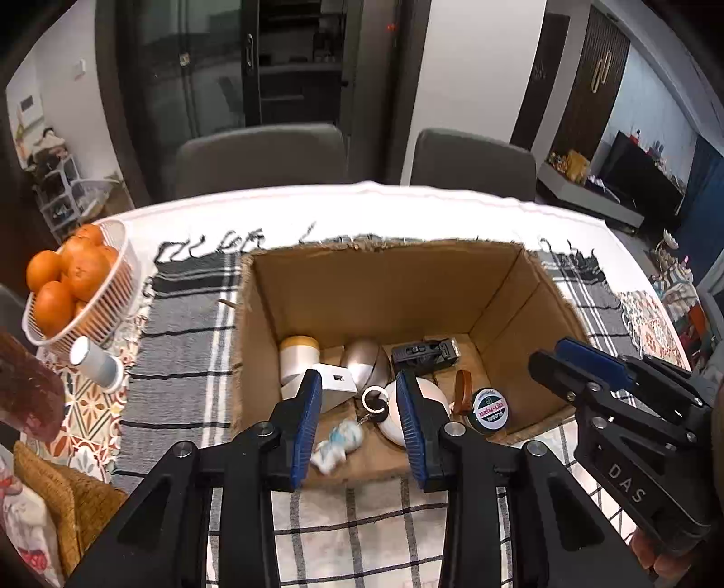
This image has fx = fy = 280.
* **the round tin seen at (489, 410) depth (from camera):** 240 millimetres.
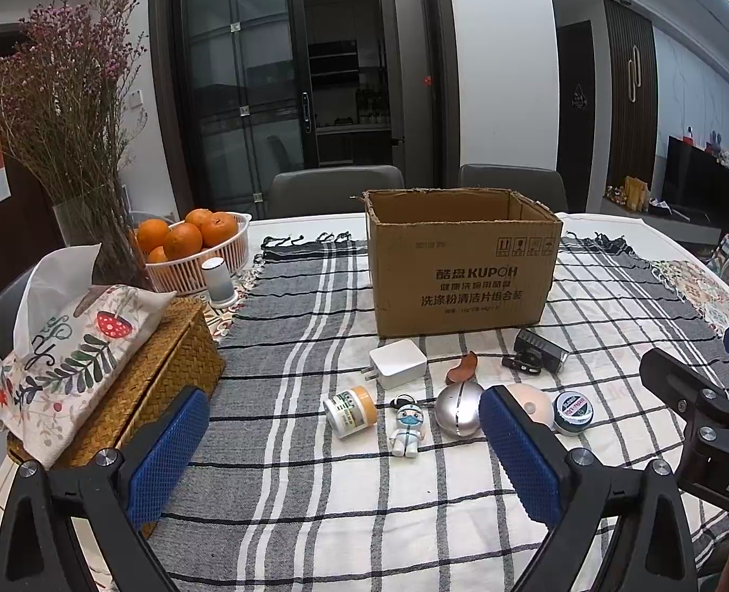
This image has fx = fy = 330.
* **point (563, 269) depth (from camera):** 543 millimetres.
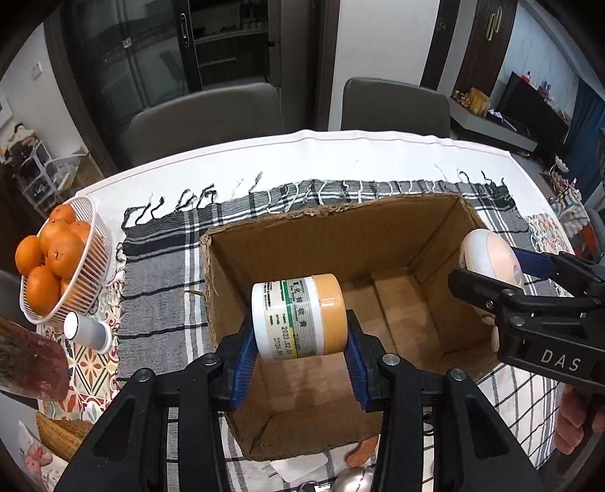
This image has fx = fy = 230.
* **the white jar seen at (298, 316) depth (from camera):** 91 millimetres.
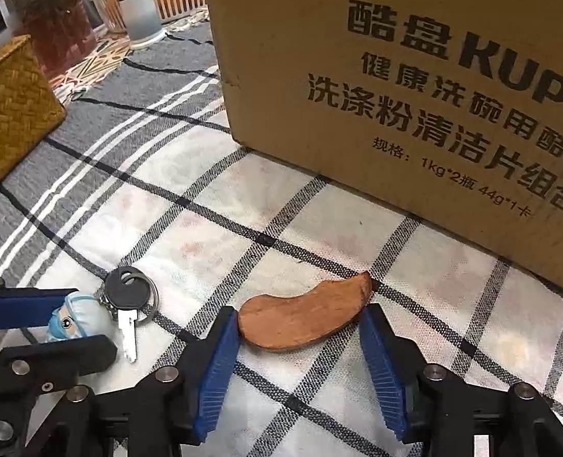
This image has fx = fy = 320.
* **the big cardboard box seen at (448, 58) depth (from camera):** 77 millimetres.
